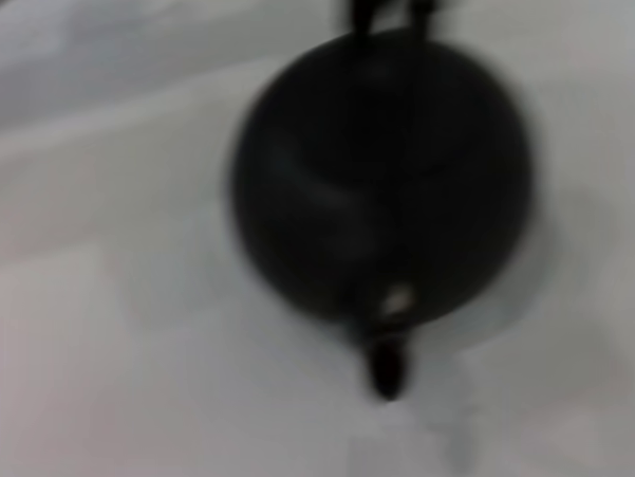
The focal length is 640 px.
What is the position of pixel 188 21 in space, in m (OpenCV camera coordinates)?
(-0.076, -0.128, 0.382)

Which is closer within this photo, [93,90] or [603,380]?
[603,380]

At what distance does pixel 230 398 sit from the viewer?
0.850ft

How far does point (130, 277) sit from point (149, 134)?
84 millimetres

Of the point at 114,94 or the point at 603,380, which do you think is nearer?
the point at 603,380

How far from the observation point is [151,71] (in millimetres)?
359

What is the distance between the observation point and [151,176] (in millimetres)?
320

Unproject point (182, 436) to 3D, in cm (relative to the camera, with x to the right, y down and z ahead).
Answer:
(-5.3, 7.7, 25.3)

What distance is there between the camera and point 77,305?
285mm

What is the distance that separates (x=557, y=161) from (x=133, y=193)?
206 millimetres

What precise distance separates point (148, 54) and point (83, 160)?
7.9cm

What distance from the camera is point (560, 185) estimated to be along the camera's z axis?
0.990 ft

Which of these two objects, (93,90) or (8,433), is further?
(93,90)

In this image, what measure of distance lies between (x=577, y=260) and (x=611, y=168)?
0.06m

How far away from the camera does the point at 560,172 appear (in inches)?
12.03

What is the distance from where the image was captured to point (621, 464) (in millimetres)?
236

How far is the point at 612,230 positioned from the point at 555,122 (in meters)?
0.07

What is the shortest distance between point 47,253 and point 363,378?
6.20 inches

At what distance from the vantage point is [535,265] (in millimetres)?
281

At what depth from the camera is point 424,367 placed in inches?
10.26

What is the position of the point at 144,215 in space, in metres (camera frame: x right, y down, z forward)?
(-0.083, -0.011, 0.308)
